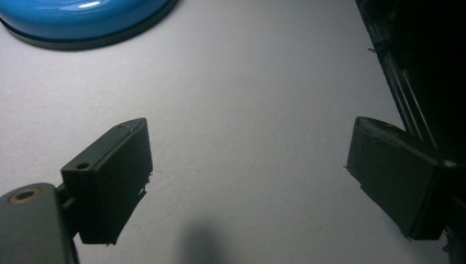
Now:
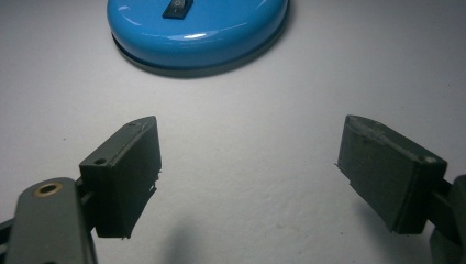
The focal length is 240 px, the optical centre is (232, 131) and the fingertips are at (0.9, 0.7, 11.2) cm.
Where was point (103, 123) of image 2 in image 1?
out of view
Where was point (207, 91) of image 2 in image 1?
[97, 64]
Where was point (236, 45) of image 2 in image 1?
[127, 15]
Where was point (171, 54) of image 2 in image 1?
[60, 25]
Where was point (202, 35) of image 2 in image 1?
[96, 4]
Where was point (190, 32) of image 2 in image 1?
[84, 1]
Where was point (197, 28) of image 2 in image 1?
out of view
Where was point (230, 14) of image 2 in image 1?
out of view
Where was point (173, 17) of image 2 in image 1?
out of view
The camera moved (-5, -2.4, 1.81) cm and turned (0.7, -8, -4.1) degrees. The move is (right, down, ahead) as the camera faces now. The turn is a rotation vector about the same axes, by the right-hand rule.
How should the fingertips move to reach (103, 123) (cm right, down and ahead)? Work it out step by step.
Same point in image 1: out of view, so can't triangulate
Depth by eye ≈ 14.9 cm
Right of the camera = (x - centre x) · depth / focal length = (103 - 232) · 14.9 / 240 = -8.0 cm
Down from the camera = (y - centre y) · depth / focal length = (123 - 131) · 14.9 / 240 = -0.5 cm
From the fingertips = (right, down, depth) - fingertips = (-8.0, -0.5, 14.9) - (0.9, 0.7, 11.2) = (-8.9, -1.2, 3.7) cm
Between the fingers? no
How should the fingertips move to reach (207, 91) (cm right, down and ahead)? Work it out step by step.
Same point in image 1: (97, 64)
Lens distortion: small
With the camera's turn undone = (97, 64) rotated by (-0.7, 8, 4.1) degrees = (143, 64)
Shift in x = 143 - 207 = -64 px
Pixels from centre = 143 - 232 = -89 px
Depth = (focal length · move right - pixels from centre · move ahead) / shift = (240 · (-5) - (-89) · 1.81) / (-64) = (-1200 - (-161.09)) / (-64) = -1038.91 / (-64) = 16.2 cm
Right of the camera = (x - centre x) · depth / focal length = (207 - 232) · 16.2 / 240 = -1.7 cm
Down from the camera = (y - centre y) · depth / focal length = (91 - 131) · 16.2 / 240 = -2.7 cm
From the fingertips = (right, down, depth) - fingertips = (-1.7, -2.7, 16.2) - (0.9, 0.7, 11.2) = (-2.6, -3.4, 5.0) cm
Between the fingers? no
